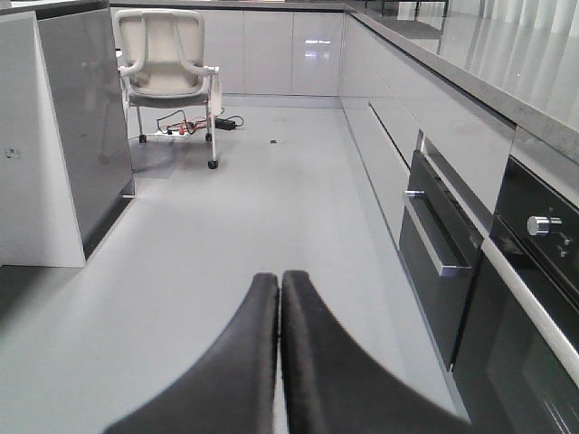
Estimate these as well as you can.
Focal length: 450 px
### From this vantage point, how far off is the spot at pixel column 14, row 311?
1.47 metres.

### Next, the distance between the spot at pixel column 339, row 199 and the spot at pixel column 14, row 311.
1.46 metres.

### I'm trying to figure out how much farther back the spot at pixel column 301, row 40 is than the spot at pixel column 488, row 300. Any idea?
2.79 metres.

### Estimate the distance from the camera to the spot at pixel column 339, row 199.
2.26 metres.

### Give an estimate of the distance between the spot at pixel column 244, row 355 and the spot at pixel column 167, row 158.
2.74 metres.

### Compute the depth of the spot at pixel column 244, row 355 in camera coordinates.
0.08 metres.

